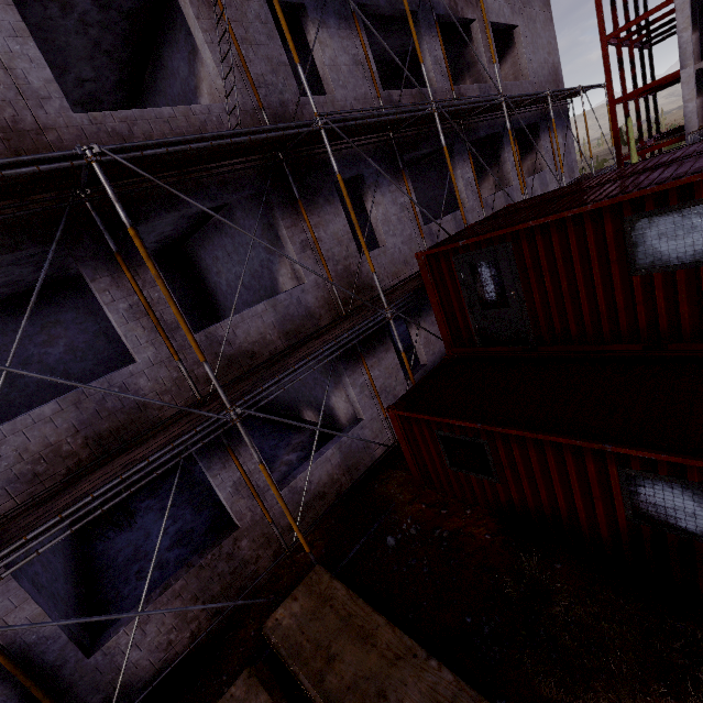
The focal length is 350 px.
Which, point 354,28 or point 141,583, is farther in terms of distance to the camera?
point 354,28

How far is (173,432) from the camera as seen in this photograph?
5641 mm

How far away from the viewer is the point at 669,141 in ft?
80.6

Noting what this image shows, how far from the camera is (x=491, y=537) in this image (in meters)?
6.29

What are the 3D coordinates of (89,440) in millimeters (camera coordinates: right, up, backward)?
(-4342, -1478, -5826)

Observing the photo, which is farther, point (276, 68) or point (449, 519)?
point (276, 68)

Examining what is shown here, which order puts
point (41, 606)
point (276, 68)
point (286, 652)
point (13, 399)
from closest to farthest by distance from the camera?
point (286, 652) → point (41, 606) → point (276, 68) → point (13, 399)

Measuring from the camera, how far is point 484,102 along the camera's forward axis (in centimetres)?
1054

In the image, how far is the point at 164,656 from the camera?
651 cm

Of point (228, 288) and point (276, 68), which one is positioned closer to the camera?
point (276, 68)

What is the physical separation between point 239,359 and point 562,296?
6.42 meters

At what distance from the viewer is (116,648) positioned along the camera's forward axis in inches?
238

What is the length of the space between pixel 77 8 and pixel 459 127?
11.1 metres

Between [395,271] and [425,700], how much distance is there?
9.15 metres

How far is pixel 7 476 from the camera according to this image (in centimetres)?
520

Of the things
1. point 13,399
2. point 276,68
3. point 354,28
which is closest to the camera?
point 276,68

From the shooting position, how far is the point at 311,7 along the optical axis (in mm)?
8716

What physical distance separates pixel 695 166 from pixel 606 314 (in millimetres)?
2364

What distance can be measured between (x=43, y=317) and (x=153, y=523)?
757 cm

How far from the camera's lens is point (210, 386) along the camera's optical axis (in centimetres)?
708

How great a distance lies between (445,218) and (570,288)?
270 inches

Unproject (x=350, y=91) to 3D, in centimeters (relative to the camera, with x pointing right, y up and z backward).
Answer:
(-3, 699, -949)

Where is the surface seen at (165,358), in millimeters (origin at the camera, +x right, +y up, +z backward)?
(-3472, -124, -6564)
